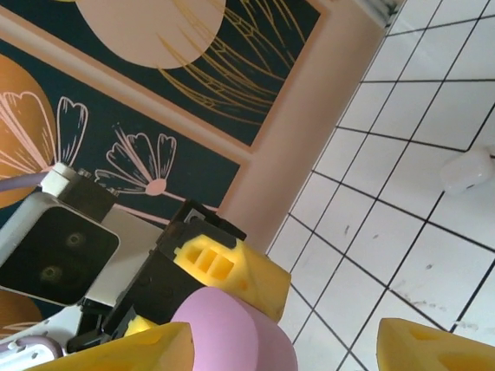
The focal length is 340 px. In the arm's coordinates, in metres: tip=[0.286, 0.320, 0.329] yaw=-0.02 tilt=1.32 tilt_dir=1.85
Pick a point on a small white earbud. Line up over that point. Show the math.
Small white earbud: at (467, 169)
Going straight down, the gripper lands: right of the image
Offset right in the image ≈ 0.010 m, after correcting for the viewing angle (in raw pixels, the point is left of the landing spot)
Offset up in the image ≈ 0.264 m
Image right, in the arm's axes = (cos(yaw), sin(yaw)) = (cos(-0.02), sin(-0.02)) = (1.000, -0.020)
Image up, in the arm's axes = (-sin(yaw), cos(yaw)) = (0.020, 1.000)
Move = offset right · image right + offset up · image up = 0.010 · (1.000, -0.020) + 0.264 · (0.020, 1.000) = (0.015, 0.264) m
Goal = tip + move = (0.286, 0.320) + (0.015, 0.264) = (0.301, 0.584) m
Distance to move = √(0.015² + 0.264²) = 0.264 m
Lined up before the move (within 0.02 m)? 0.264 ≥ 0.02, so no
